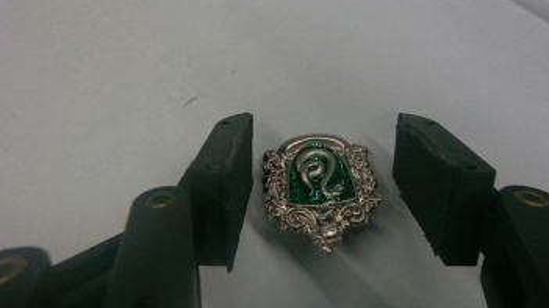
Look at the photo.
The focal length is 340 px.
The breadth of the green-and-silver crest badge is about 3 centimeters.
